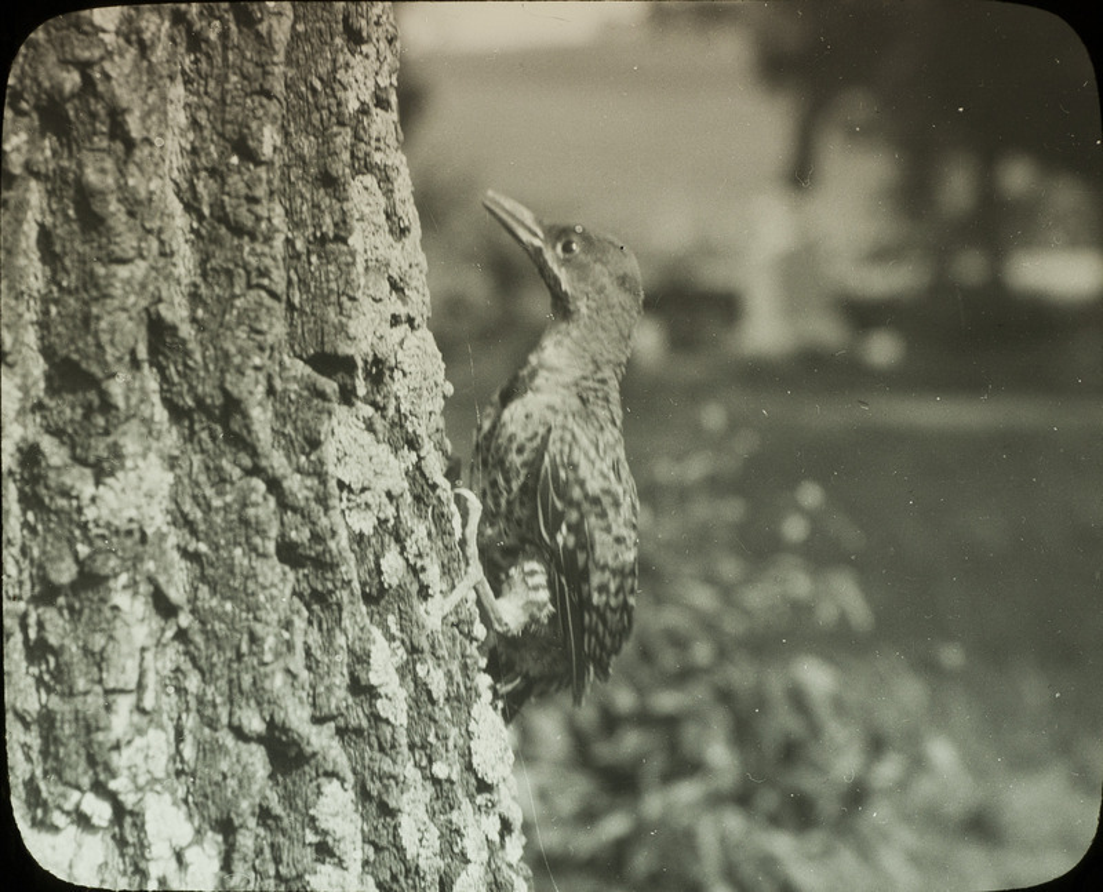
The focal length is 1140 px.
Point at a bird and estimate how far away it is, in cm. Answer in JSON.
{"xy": [559, 473], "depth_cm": 40.0}
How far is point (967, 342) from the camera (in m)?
0.379
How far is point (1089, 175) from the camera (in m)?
0.367
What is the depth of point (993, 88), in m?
0.358
